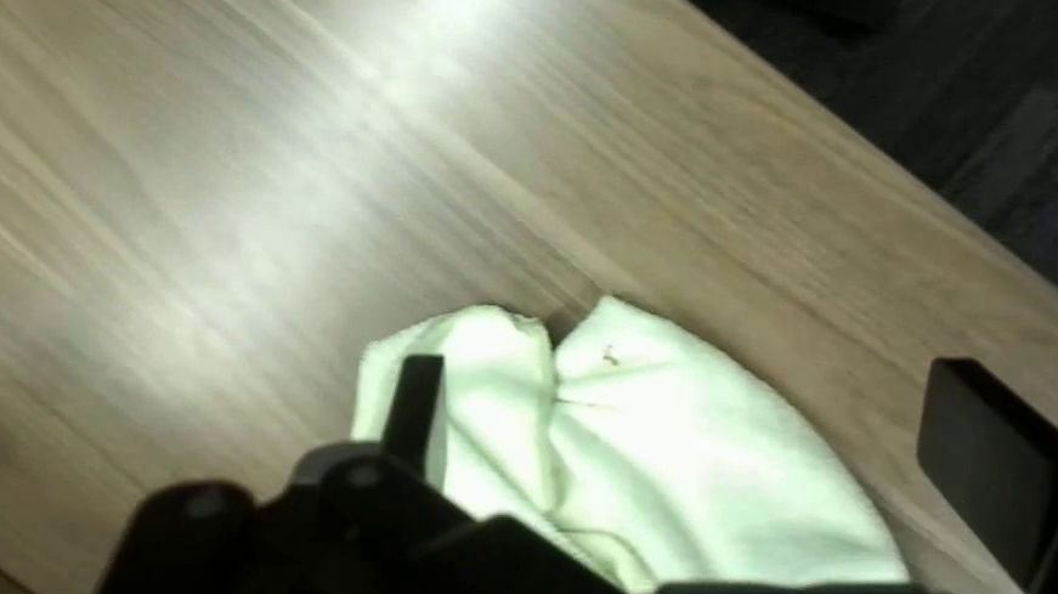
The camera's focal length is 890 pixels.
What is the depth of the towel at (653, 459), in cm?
36.8
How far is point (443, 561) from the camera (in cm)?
9.1
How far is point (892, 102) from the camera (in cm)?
104.0
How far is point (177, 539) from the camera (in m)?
0.101
